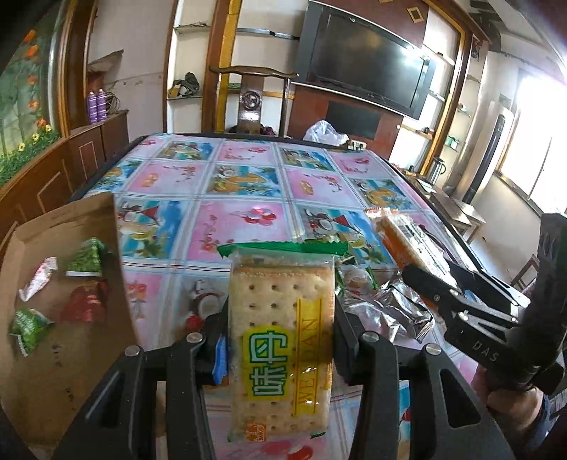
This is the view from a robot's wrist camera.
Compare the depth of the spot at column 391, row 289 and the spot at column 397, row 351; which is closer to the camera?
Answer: The spot at column 397, row 351.
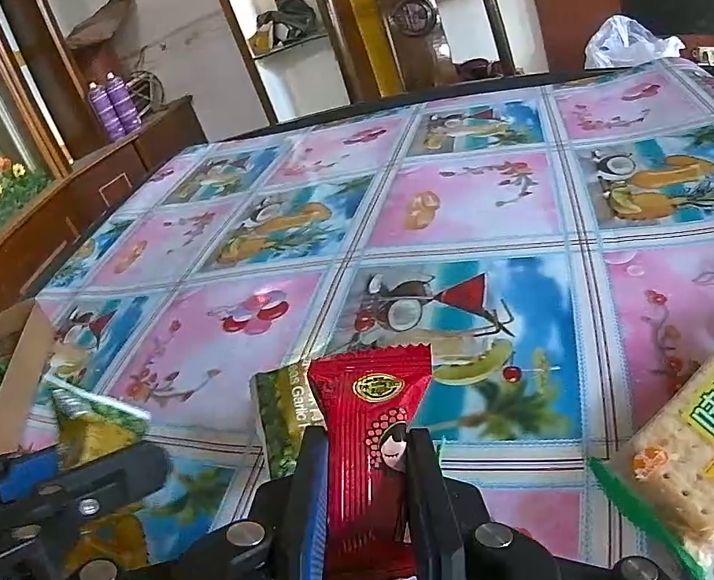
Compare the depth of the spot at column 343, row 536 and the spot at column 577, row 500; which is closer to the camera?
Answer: The spot at column 343, row 536.
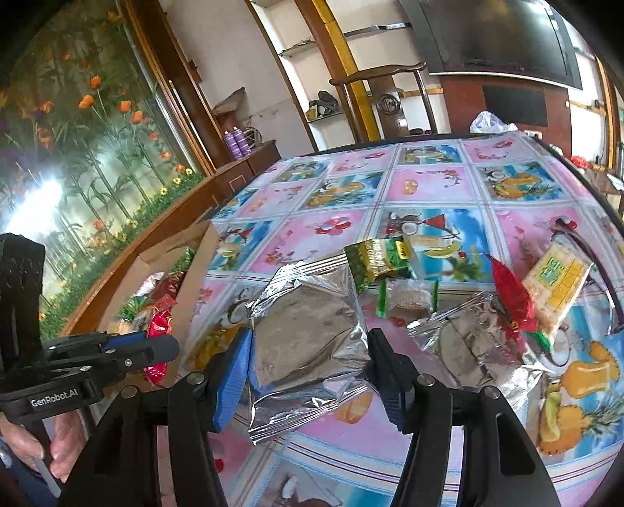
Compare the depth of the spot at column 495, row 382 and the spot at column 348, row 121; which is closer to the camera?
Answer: The spot at column 495, row 382.
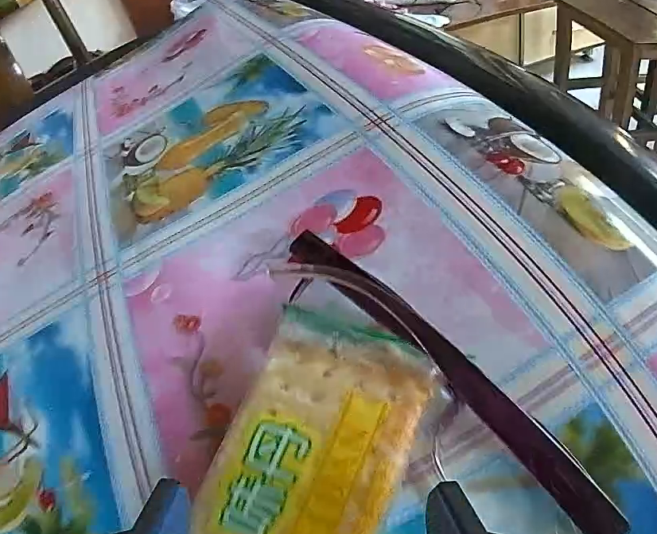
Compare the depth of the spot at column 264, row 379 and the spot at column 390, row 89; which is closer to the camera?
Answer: The spot at column 264, row 379.
